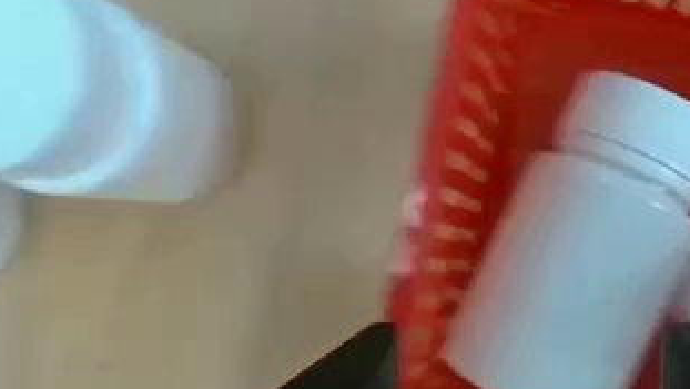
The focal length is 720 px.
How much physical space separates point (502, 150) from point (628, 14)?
46mm

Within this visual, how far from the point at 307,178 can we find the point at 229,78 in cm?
3.3

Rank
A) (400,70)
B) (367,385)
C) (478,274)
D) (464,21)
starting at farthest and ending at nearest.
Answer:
1. (400,70)
2. (478,274)
3. (464,21)
4. (367,385)

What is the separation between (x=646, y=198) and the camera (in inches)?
5.35

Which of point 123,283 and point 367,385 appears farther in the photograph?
point 123,283

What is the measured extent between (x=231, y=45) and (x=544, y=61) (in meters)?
0.08

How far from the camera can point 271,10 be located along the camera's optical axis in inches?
7.71

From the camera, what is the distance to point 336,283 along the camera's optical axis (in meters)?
0.19

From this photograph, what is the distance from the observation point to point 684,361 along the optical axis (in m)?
0.09

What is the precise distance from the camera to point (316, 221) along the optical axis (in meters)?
0.19

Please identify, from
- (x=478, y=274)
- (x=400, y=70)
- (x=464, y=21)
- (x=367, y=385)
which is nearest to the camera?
(x=367, y=385)

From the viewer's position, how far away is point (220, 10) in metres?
0.20

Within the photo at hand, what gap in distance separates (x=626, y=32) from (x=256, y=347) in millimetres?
125

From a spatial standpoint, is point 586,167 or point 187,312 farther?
point 187,312

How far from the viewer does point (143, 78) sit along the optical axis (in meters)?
0.15

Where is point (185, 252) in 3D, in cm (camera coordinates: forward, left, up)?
(19.7, 4.0, -1.5)

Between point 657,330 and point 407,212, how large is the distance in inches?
2.78

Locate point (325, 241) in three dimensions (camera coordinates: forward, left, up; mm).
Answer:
(190, 4, -12)

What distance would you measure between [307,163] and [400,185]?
0.081 feet

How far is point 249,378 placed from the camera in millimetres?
192

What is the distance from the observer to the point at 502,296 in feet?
0.47

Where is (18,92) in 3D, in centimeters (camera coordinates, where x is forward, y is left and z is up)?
(12.9, 5.2, 1.6)

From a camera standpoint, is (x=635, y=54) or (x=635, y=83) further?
(x=635, y=54)
